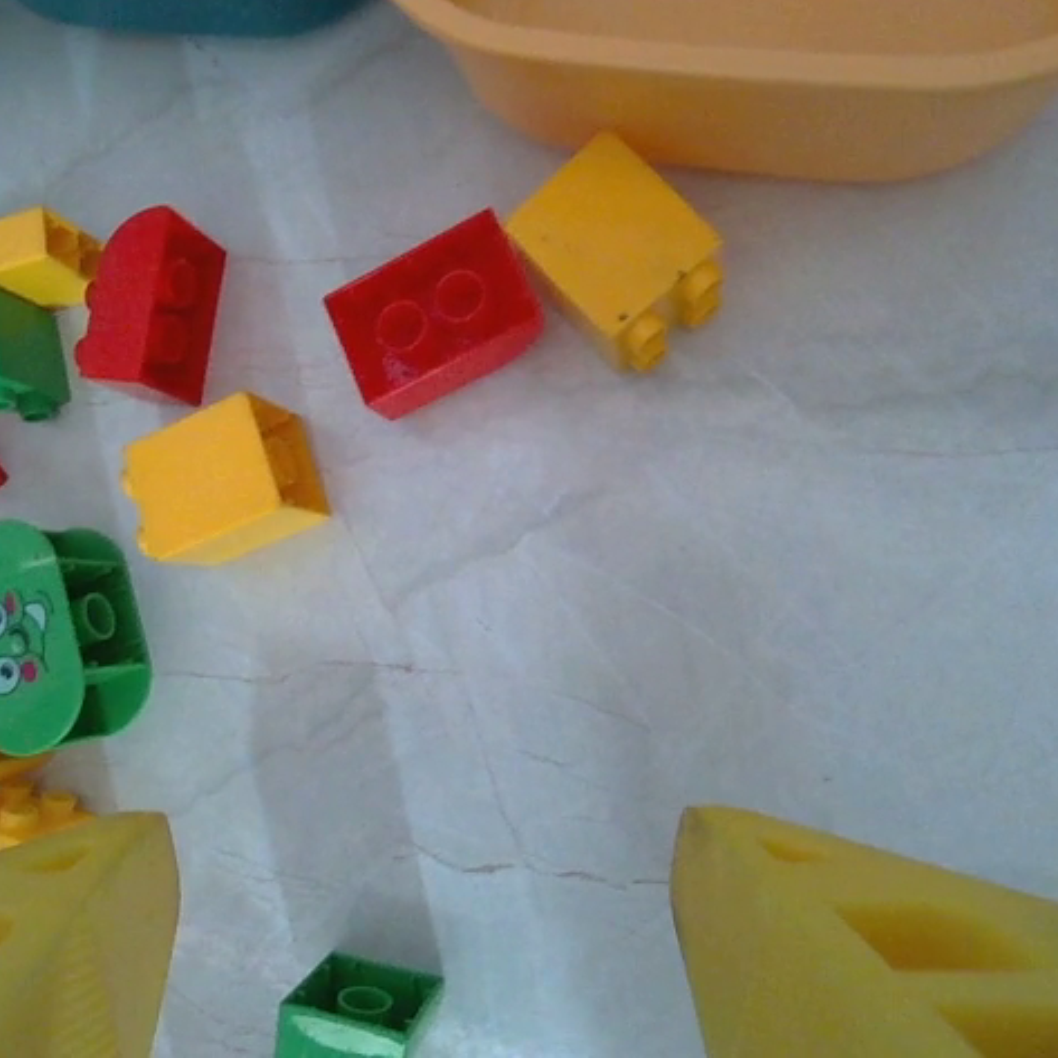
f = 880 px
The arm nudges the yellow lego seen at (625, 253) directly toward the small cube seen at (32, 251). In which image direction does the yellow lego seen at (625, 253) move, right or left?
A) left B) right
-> A)
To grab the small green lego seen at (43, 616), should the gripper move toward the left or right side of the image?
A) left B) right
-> A)
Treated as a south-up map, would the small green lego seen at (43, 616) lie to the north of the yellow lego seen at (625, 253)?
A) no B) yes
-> B)
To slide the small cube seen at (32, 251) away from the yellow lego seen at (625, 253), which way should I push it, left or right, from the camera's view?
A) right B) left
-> B)
